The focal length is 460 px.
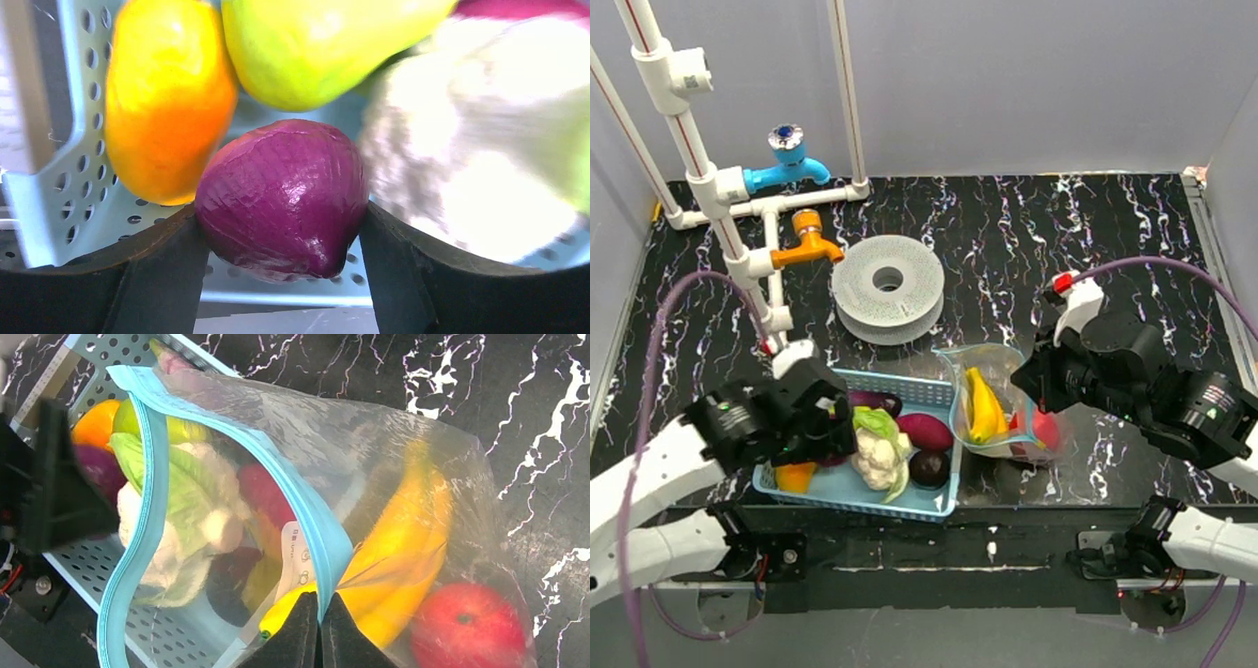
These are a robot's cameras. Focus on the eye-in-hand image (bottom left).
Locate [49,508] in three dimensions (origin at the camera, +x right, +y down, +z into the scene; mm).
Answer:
(-160, 5, 313)

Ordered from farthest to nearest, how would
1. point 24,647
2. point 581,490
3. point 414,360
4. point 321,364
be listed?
1. point 24,647
2. point 321,364
3. point 414,360
4. point 581,490

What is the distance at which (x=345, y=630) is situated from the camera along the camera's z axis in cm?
10.6

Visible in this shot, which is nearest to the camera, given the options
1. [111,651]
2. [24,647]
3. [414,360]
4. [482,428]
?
[111,651]

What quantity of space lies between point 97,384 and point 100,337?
0.047m

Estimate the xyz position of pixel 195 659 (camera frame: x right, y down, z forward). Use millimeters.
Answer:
(-52, 82, 238)

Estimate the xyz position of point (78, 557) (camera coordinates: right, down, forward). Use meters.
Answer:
(-0.185, 0.050, 0.406)

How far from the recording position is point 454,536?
9.03 inches

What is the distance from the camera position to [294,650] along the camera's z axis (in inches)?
3.69

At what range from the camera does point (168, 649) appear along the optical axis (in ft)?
0.775

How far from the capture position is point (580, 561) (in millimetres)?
323

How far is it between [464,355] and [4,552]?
482mm

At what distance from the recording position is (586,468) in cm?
33.5

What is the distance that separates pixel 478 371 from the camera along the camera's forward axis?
0.378 metres

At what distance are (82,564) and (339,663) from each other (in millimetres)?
368

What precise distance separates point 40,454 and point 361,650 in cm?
28.2

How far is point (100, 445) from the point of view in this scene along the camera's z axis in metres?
0.427

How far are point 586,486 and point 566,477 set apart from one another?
0.053 ft

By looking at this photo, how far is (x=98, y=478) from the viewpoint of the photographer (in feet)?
1.342

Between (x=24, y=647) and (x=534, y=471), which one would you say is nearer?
(x=534, y=471)

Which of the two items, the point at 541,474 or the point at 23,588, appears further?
the point at 23,588

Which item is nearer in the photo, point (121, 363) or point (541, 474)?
point (541, 474)

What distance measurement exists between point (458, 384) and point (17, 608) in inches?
19.28
